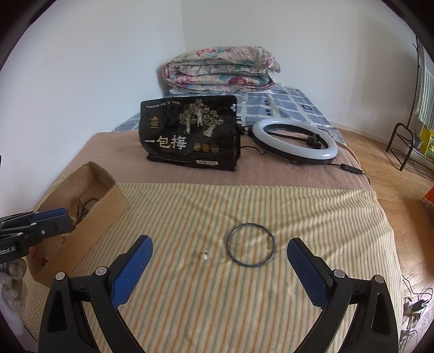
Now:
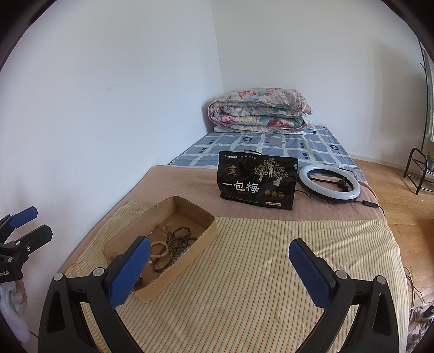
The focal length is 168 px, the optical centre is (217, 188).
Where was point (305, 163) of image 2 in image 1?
[265, 118]
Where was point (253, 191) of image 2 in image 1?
[179, 147]
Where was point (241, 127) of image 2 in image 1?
[199, 87]
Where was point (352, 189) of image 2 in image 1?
[326, 147]
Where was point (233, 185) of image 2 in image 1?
[156, 141]
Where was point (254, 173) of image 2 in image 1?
[179, 122]
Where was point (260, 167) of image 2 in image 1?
[186, 114]
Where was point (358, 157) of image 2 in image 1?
[335, 125]
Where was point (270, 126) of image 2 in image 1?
[231, 85]
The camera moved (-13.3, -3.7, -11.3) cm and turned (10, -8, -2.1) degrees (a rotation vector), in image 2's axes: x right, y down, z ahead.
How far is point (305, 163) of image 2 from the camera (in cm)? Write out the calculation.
In image 1: (265, 118)
Lens distortion: too large to triangulate
Estimated depth ≈ 70.3 cm
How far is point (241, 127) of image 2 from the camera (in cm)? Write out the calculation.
In image 1: (199, 87)
Lens distortion: too large to triangulate
Estimated depth ≈ 115.8 cm
